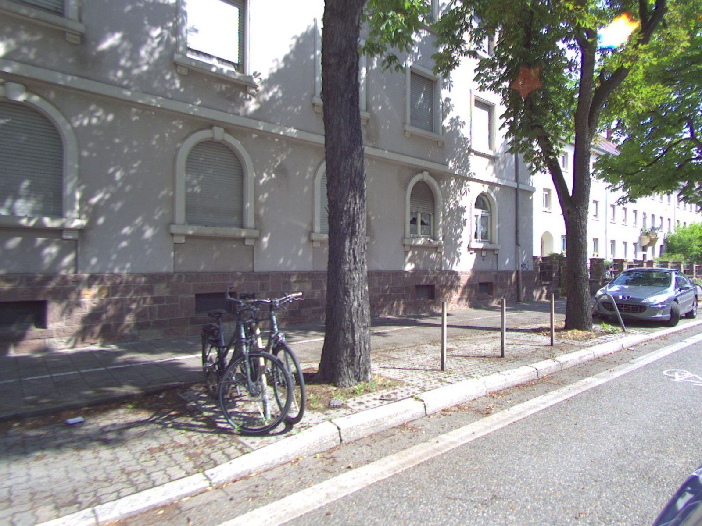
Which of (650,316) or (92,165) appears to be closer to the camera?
(92,165)

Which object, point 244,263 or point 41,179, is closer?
point 41,179

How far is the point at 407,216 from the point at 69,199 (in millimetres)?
7677

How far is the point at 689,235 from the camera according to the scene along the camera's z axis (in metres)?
43.5

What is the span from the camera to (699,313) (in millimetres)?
12925

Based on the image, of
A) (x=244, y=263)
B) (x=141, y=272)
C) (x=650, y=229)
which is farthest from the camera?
(x=650, y=229)

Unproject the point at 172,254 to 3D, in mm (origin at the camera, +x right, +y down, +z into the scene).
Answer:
(-3219, -147, 7910)

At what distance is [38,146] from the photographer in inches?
264

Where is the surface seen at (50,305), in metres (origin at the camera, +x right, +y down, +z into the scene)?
(-4.56, 0.62, 6.69)

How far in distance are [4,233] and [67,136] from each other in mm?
1669

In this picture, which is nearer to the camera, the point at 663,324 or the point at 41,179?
the point at 41,179

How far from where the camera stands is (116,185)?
7309mm

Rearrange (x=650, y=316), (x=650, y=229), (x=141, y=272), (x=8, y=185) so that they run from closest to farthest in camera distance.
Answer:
(x=8, y=185) → (x=141, y=272) → (x=650, y=316) → (x=650, y=229)

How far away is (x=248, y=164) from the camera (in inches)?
348

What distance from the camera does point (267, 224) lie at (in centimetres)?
913

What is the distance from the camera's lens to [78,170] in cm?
694

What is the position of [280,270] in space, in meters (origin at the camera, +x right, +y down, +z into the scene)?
(-1.49, 0.15, 9.25)

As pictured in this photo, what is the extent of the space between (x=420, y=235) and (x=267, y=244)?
4980mm

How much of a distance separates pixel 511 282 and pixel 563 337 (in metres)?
6.71

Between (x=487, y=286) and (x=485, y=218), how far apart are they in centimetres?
220

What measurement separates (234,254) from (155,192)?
1.81 m

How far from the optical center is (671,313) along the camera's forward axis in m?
10.7

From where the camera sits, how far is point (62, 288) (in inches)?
268
